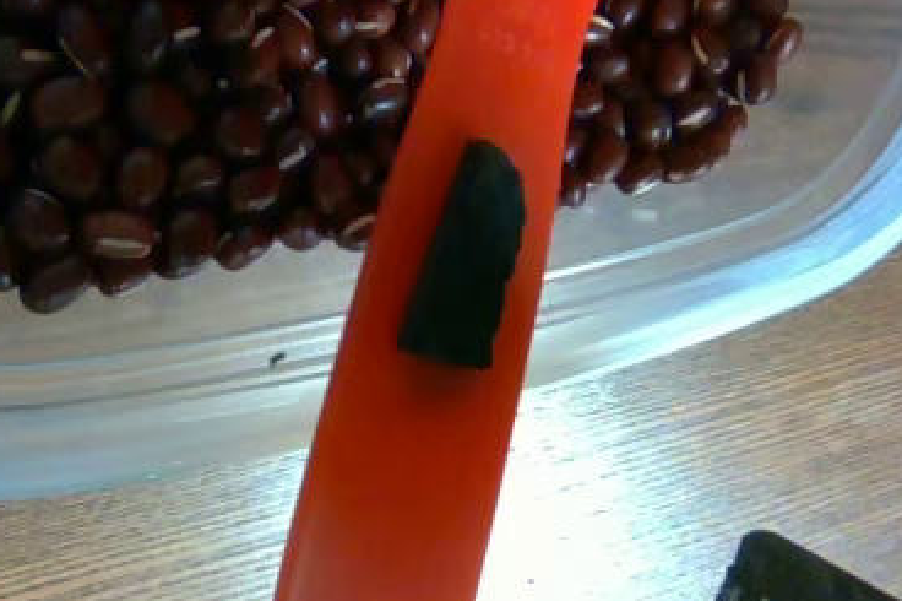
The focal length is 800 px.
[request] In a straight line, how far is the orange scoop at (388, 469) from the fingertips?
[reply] ~3.4 cm
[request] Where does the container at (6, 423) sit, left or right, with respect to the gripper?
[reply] Left
